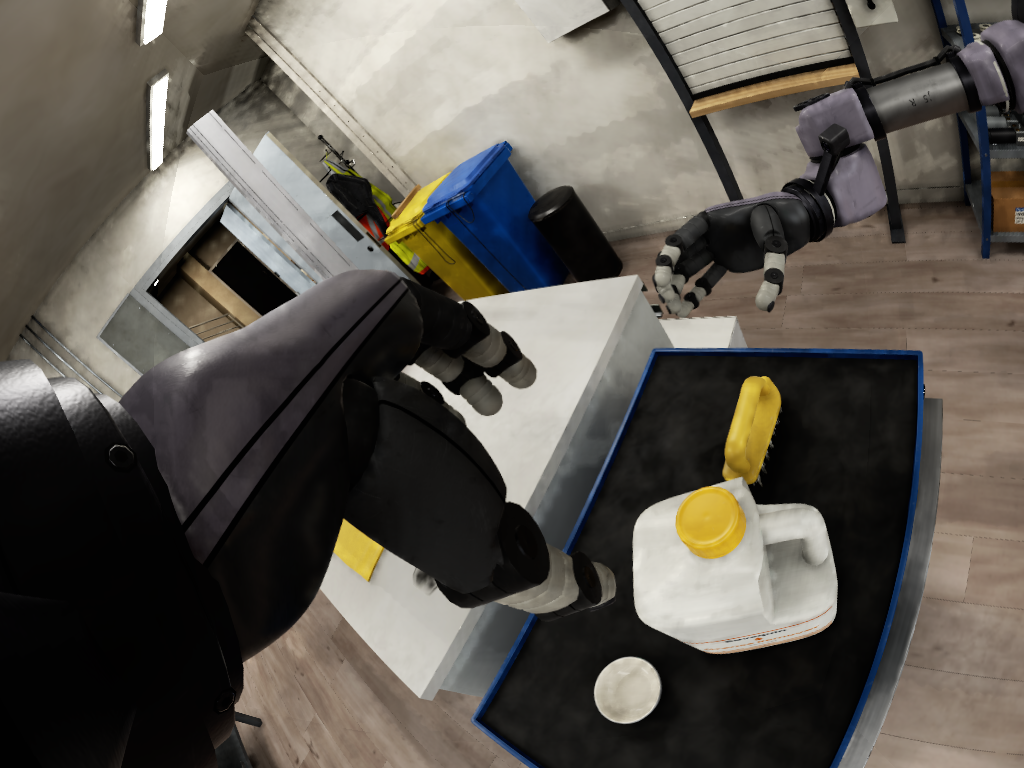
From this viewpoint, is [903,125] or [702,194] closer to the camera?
[903,125]

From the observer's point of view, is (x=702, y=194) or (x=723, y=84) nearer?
(x=723, y=84)

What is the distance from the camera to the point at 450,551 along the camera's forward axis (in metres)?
0.08

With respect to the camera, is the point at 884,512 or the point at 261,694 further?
the point at 261,694

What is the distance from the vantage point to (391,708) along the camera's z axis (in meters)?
1.61

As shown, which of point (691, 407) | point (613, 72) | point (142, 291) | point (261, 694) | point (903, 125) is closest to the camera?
point (903, 125)

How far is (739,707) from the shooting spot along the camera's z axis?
366 mm

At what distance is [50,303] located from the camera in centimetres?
247.6

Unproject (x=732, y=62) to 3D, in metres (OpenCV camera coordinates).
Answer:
(0.869, -1.266, 1.339)

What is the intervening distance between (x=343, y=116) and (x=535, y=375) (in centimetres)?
356.1

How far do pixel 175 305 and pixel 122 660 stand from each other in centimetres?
1230.7

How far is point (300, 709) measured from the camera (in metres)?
1.89

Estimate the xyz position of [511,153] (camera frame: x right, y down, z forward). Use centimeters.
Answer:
(-0.3, -136.9, 247.8)

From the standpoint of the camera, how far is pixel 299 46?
7.758ft

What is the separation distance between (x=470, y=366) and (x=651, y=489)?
509mm

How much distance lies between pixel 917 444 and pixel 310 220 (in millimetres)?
2149

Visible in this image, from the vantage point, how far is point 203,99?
9.156 feet

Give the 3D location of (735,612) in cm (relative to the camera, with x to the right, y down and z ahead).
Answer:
(16.2, 16.6, 27.6)

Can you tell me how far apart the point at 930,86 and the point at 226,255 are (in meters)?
11.60

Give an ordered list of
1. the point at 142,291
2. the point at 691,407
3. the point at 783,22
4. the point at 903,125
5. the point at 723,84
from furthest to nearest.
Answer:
the point at 142,291 → the point at 723,84 → the point at 783,22 → the point at 691,407 → the point at 903,125

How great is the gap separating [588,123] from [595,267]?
81.6 cm

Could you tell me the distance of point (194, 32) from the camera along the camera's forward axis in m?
1.75

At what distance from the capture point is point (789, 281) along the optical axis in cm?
173.6
